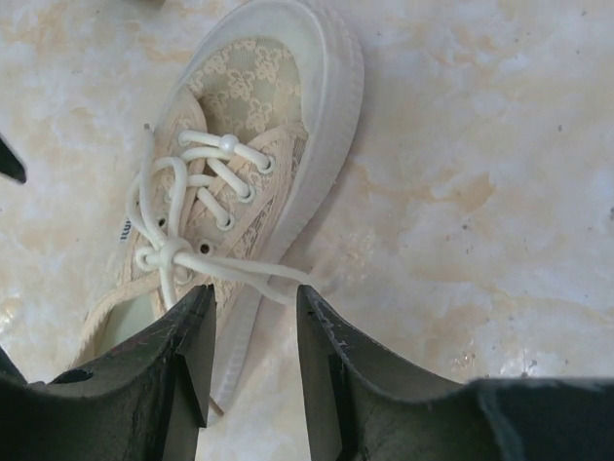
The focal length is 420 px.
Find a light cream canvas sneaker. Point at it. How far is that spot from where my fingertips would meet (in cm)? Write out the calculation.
Where the fingertips would meet: at (253, 295), depth ≈ 14.9 cm
Light cream canvas sneaker: at (242, 96), depth ≈ 21.4 cm
Forward = object depth - fingertip depth = 21.4 - 14.9 = 6.5 cm
Right of the fingertips ≈ -0.7 cm
Down from the fingertips ≈ -9.1 cm
Distance = √(forward² + right² + down²) = √(6.5² + (-0.7)² + (-9.1)²) = 11.2 cm
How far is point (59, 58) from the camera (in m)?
0.313
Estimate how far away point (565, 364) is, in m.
0.187
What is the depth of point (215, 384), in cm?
22.2
